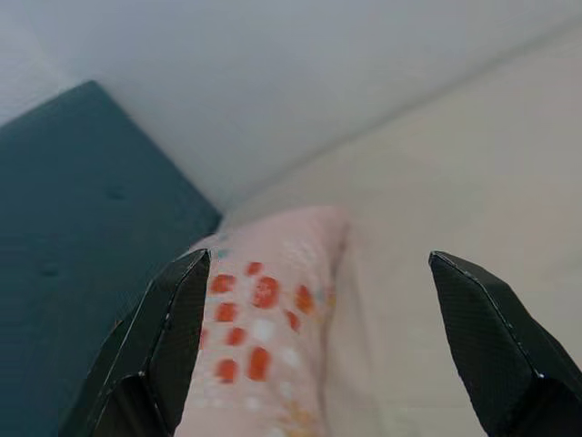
Between the spot at pixel (352, 357) and the pillow at (265, 346), the lens is nearest to the pillow at (265, 346).
Judging by eye, the spot at pixel (178, 320) is 3.3 inches from the camera.
The camera is separated from the spot at pixel (329, 360) by 18.4 inches.
The actual distance between the pillow at (265, 346) and the spot at pixel (439, 45) is close to 29.4 inches.
